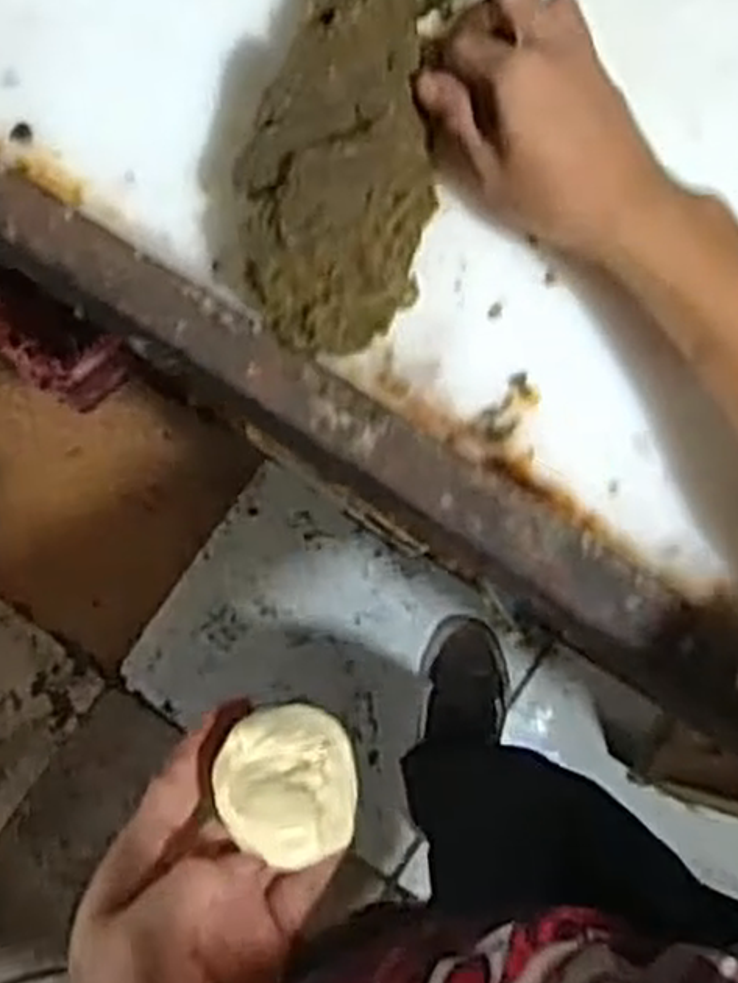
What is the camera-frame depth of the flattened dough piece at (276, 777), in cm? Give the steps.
Edges: (284, 703), (284, 873)
Actual span across the line of sight ≈ 6.2 cm
Apparent span = 873 - 703 = 170 px
Focal length ≈ 1200 px
Distance from the camera = focal length · actual span / apparent span = 1200 · 6.2 / 170 = 43.8 cm
